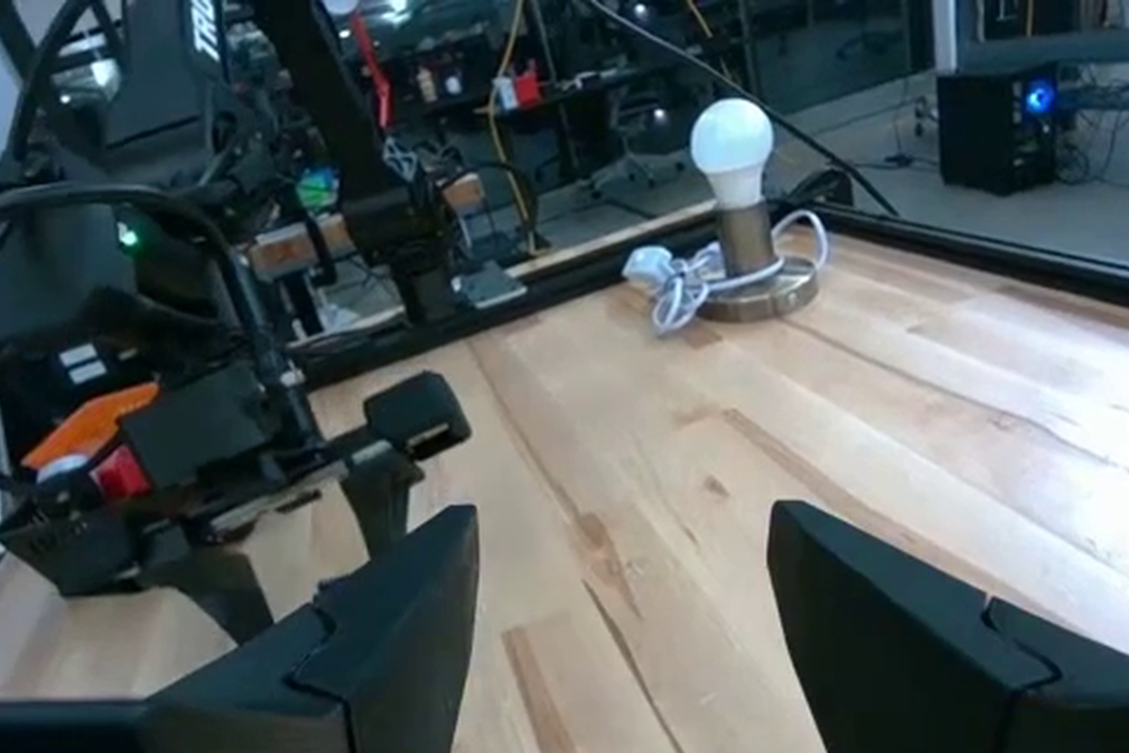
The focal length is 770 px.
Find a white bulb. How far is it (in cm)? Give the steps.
Pixel: (730, 129)
Edge pixels: (731, 99), (731, 206)
Apparent size = 206 - 99 = 107 px
Physical size: about 8.0 cm
Distance = focal length * physical size / apparent size = 770 * 8.0 / 107 = 57.6 cm
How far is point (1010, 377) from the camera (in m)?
0.413
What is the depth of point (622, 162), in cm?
415.2
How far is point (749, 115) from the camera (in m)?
0.575
